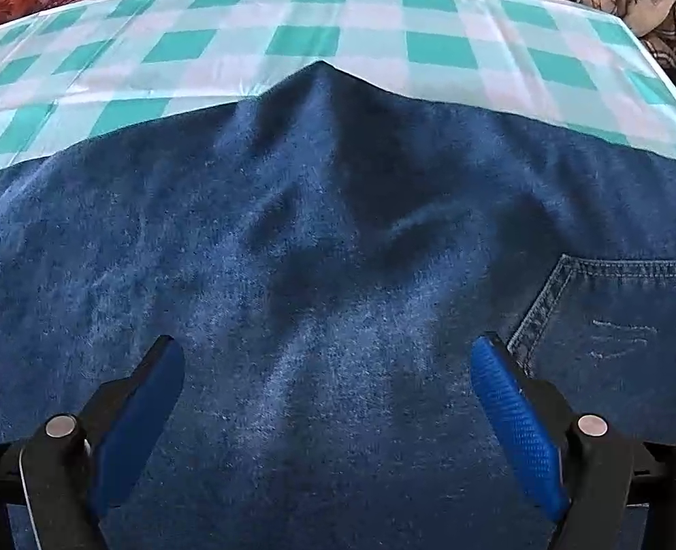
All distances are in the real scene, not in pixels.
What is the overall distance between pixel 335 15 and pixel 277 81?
0.396 ft

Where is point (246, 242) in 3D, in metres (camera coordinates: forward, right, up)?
(0.180, -0.040, 0.014)

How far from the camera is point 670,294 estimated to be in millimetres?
161

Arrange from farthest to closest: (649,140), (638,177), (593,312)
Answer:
1. (649,140)
2. (638,177)
3. (593,312)

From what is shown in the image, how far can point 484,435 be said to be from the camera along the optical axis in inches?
5.62

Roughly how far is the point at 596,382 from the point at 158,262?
19.7 cm

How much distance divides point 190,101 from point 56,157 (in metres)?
0.101

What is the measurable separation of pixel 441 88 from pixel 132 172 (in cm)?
20.9

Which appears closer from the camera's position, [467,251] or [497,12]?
[467,251]

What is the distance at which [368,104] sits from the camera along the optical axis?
0.724 ft

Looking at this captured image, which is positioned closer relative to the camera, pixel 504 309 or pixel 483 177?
pixel 504 309

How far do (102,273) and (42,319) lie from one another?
40mm

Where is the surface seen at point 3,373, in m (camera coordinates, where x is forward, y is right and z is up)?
(0.152, -0.161, -0.053)

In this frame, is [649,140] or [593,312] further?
[649,140]

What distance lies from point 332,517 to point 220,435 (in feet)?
0.169

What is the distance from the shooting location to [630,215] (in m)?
0.183

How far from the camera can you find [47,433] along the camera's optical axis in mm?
66

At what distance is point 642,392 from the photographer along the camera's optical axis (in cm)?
14.1

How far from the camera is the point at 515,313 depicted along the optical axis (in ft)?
0.538

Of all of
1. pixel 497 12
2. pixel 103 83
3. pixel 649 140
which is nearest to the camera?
pixel 649 140

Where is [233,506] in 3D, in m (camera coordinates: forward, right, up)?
(0.133, -0.037, -0.085)

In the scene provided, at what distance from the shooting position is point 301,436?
148 millimetres

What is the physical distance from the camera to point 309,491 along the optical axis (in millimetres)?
137
